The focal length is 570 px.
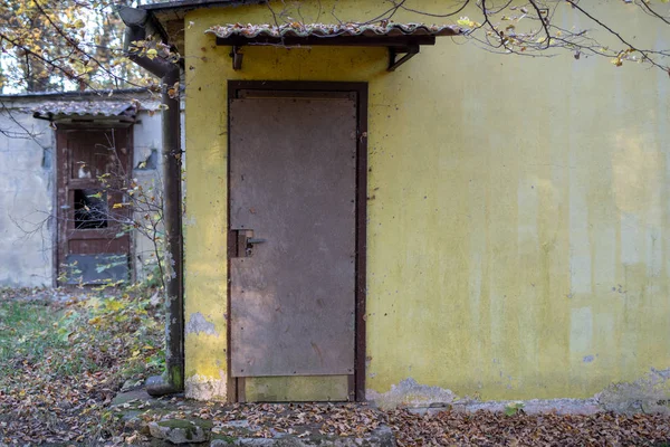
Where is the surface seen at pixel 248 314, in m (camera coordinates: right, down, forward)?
(-0.68, 0.71, 4.43)

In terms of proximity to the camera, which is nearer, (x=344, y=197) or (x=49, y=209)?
(x=344, y=197)

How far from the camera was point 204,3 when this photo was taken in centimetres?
420

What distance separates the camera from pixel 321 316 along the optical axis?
4.47 m

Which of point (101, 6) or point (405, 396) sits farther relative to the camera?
point (101, 6)

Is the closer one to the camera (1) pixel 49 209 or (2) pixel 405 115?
(2) pixel 405 115

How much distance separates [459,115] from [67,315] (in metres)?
4.98

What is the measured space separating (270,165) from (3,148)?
732 cm

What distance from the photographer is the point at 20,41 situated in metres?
4.80

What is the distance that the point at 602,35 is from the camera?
4613 millimetres

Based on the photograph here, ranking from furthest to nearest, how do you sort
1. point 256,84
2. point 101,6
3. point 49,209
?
1. point 49,209
2. point 101,6
3. point 256,84

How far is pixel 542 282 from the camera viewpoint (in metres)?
4.65

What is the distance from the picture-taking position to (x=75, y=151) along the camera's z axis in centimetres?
956

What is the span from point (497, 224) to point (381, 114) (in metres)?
1.30

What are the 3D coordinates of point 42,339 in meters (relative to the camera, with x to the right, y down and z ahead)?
(-3.25, 1.29, 6.30)

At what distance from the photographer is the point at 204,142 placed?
14.4 feet

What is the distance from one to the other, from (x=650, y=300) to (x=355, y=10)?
134 inches

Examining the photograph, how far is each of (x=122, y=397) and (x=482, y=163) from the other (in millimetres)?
3490

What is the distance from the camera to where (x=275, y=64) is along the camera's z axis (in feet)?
14.5

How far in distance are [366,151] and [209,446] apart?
2.47m

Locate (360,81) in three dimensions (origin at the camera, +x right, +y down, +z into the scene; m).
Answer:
(0.20, -1.13, 4.48)

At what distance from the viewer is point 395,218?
4.54 meters

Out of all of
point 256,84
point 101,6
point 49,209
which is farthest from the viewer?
point 49,209
